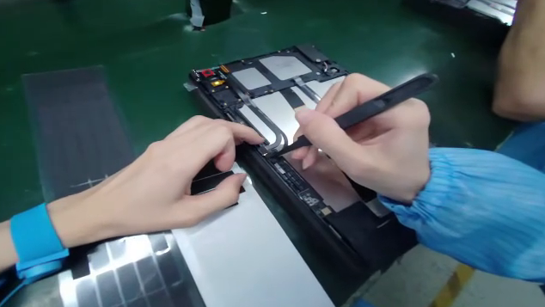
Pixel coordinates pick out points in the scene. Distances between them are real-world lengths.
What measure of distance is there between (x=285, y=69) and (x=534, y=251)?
0.242 meters

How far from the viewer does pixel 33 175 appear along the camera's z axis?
0.177 metres

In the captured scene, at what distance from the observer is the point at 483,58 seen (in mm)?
408

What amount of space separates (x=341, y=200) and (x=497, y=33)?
0.443 meters

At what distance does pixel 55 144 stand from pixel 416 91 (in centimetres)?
25.3

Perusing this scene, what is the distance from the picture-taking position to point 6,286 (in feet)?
0.460

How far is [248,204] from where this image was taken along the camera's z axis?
0.204 metres

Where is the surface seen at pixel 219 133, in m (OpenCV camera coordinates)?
(-0.031, -0.015, 0.153)

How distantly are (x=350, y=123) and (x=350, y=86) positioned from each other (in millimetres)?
27

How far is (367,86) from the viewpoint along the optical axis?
0.154 metres

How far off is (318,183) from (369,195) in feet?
0.132

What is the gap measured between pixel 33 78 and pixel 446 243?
0.364 meters

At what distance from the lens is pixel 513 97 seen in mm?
321

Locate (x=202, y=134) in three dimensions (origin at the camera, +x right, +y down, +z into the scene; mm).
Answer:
(-41, -15, 151)

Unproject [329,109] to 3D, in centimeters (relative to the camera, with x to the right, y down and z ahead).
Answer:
(3.2, -3.5, 16.5)

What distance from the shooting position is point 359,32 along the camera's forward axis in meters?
0.375

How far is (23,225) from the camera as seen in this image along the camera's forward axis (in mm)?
132

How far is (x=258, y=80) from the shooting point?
0.252 m
